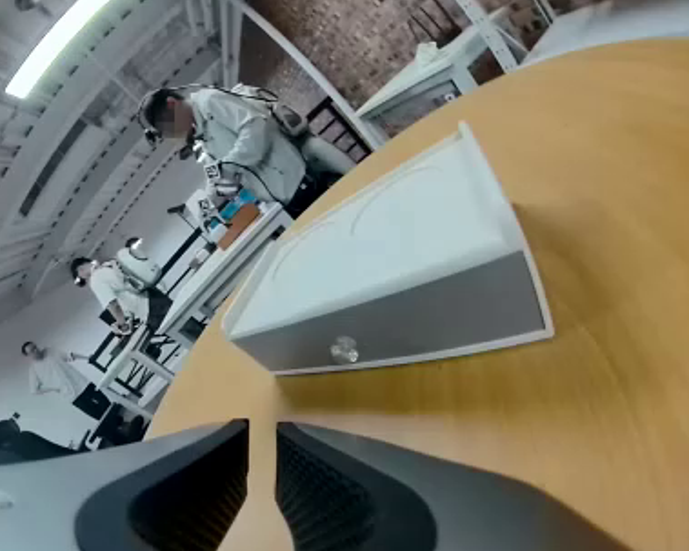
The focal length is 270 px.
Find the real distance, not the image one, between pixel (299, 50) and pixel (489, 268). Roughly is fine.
Roughly 3628 mm.
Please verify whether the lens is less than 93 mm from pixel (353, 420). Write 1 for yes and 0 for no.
0
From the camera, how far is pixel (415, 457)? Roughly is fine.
Close to 74 mm.
